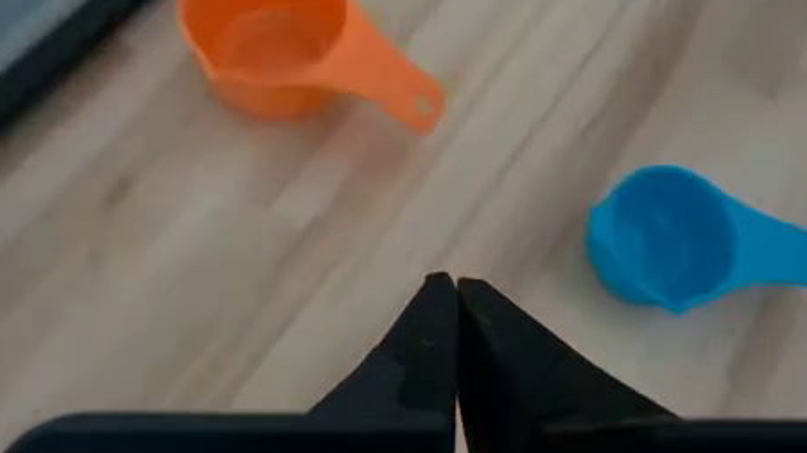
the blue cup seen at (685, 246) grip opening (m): 0.062
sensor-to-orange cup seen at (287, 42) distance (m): 0.340
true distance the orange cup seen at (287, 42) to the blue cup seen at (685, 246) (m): 0.252
